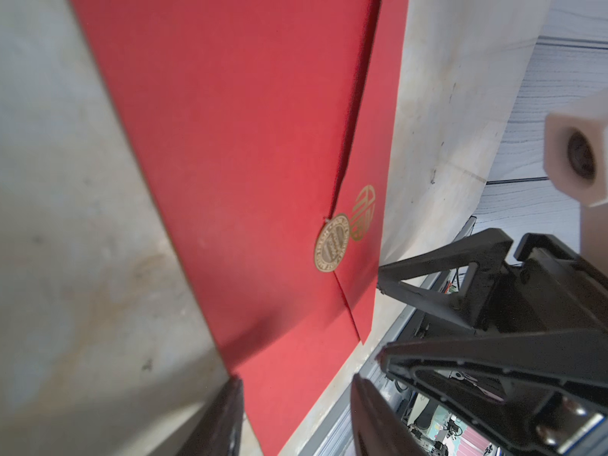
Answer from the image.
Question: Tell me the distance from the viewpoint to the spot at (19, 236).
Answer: It's about 36 millimetres away.

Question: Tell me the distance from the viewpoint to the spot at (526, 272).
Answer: It's about 139 millimetres away.

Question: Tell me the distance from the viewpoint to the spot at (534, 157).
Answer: It's about 497 millimetres away.

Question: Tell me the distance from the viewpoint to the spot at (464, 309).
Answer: It's about 168 millimetres away.

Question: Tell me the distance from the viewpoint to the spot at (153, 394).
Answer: It's about 62 millimetres away.

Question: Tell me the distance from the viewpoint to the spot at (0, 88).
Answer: It's about 32 millimetres away.

